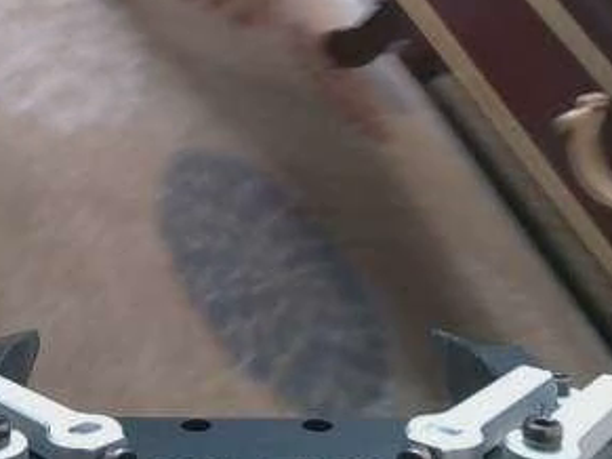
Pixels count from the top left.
- pixel (13, 211) camera distance: 0.662 meters
- pixel (93, 72) range from camera: 0.885 meters
- camera proximity pixel (266, 255) vs pixel (255, 369): pixel (255, 369)
- pixel (478, 17) depth estimate: 0.776 meters
- pixel (213, 312) depth value: 0.804 meters
- pixel (457, 11) observed depth: 0.788 meters
